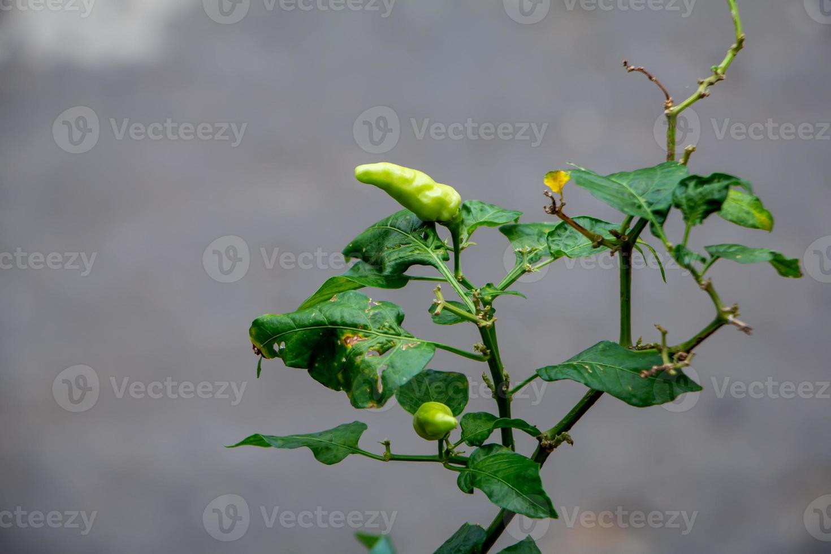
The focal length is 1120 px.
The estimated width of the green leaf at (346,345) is 0.034 m.
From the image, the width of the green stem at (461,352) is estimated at 0.002 m.
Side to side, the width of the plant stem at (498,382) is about 0.004 m.
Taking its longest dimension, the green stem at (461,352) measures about 0.021 m.
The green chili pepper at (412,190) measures 0.014 m across.
